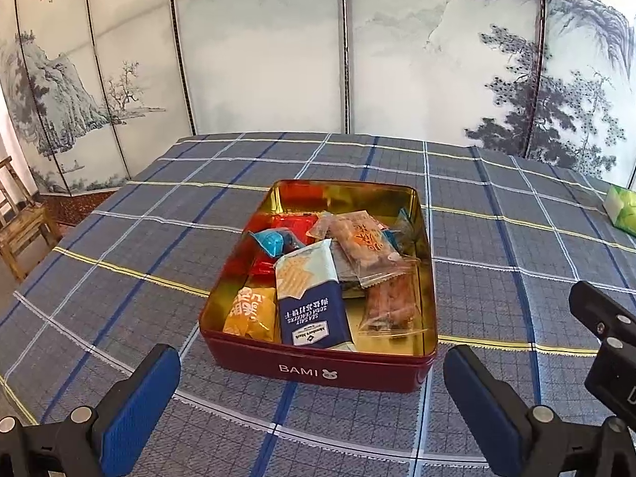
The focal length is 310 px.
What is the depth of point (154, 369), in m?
0.08
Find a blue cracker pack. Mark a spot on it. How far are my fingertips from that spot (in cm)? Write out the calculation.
Where the fingertips would meet: pixel (311, 338), depth ≈ 13.1 cm
Blue cracker pack: pixel (309, 293), depth ≈ 26.4 cm
Forward = object depth − fingertip depth = 26.4 − 13.1 = 13.3 cm
Right of the fingertips ≈ -0.2 cm
Down from the fingertips ≈ -0.4 cm
Total distance = √(forward² + right² + down²) = √(13.3² + (-0.2)² + (-0.4)²) = 13.3 cm
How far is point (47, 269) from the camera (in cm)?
35.7
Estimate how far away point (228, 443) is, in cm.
19.5
